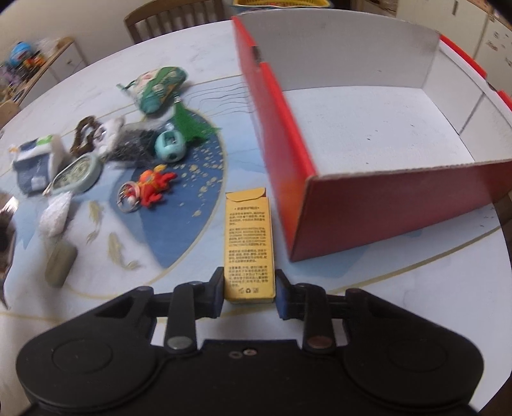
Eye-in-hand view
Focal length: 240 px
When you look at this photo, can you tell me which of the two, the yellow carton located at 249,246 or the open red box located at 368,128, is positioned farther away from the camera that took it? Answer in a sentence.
When the yellow carton located at 249,246 and the open red box located at 368,128 are compared by camera distance, the farther is the open red box.

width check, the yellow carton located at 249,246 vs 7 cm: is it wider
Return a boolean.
false

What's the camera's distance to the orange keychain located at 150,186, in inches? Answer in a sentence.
In this image, the depth of the orange keychain located at 150,186 is roughly 7.5 in.

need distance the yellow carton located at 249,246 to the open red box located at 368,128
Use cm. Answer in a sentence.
The estimated distance from the open red box located at 368,128 to the yellow carton located at 249,246 is 18.4 cm.

